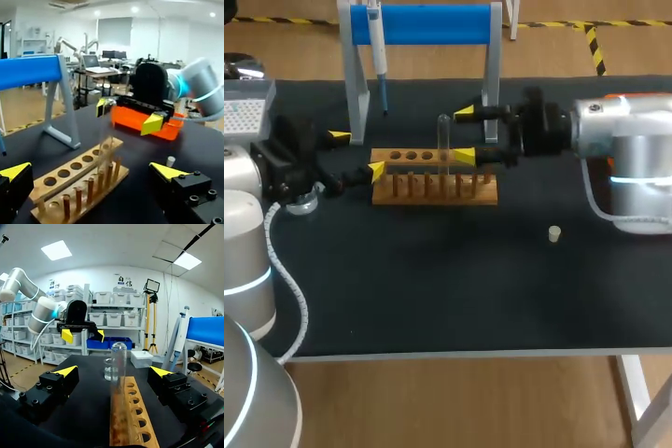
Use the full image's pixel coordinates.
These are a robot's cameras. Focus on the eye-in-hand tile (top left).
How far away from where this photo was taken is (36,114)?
2487 millimetres

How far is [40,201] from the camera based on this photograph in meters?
0.212

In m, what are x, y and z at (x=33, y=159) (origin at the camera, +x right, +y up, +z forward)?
(-0.212, -0.133, 0.386)

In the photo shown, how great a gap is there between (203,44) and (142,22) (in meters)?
2.253

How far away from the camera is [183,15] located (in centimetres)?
381.9

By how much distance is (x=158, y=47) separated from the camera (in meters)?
4.980

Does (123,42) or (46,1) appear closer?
(46,1)

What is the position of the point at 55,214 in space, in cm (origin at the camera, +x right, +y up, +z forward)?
(-9.5, -18.8, 23.4)

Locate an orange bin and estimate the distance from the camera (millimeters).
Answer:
[127,121], 631 millimeters

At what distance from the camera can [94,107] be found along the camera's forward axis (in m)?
0.808

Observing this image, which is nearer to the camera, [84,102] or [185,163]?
[185,163]

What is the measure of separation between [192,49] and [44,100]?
4.520 m

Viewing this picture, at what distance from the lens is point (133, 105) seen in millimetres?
335

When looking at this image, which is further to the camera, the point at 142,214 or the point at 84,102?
the point at 84,102

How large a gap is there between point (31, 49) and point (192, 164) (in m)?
5.016

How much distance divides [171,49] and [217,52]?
1561mm

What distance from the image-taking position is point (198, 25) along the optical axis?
391.8 centimetres

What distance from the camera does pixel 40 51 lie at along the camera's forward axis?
4.380 m
